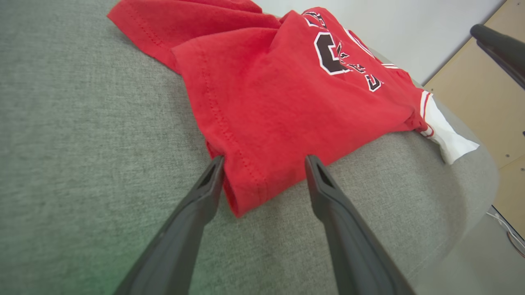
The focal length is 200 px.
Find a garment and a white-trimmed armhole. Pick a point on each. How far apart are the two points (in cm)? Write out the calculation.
Garment: at (296, 95), depth ≈ 14.4 cm
White-trimmed armhole: at (456, 146), depth ≈ 24.0 cm
Offset across the image ≈ 22.9 cm
Depth offset = 24.0 − 14.4 = 9.6 cm
Straight-line distance = √(offset across the image² + depth offset²) = √(22.9² + 9.6²) = 24.8 cm
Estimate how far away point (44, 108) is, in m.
0.089
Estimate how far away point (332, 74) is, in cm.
19.6
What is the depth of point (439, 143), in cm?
24.7
